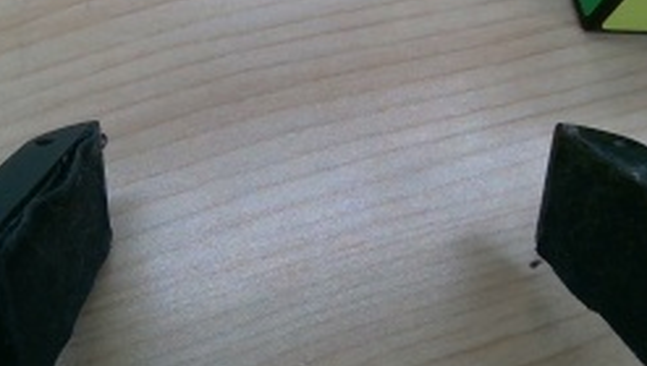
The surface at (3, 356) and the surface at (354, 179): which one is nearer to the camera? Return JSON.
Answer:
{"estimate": "surface at (3, 356)"}
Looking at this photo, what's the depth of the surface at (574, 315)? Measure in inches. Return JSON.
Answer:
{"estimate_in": 4.2}
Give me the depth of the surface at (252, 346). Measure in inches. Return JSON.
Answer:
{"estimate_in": 3.8}
